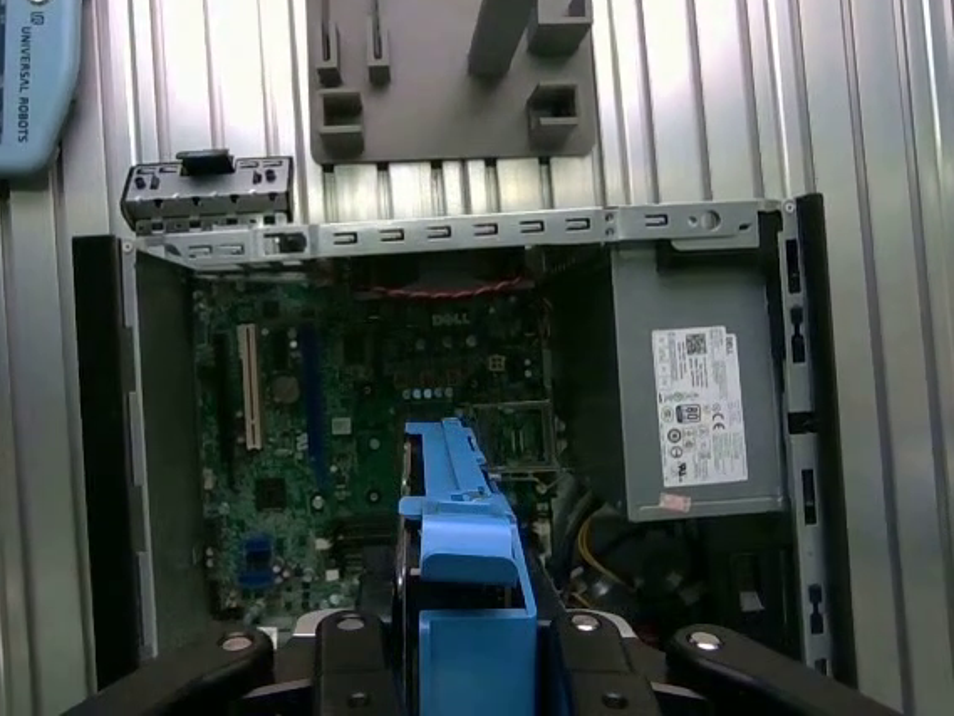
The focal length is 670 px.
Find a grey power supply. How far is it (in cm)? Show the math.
Position in the image: (703, 399)
Edge pixels: (660, 246), (680, 515)
Size in the image = √((680 - 660)² + (515 - 246)²) = 270 px
Real size ≈ 13.3 cm
Depth = focal length · real size / size in the image = 670 · 13.3 / 270 = 33.0 cm
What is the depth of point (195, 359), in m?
0.464
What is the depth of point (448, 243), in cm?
31.2
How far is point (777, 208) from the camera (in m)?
0.321
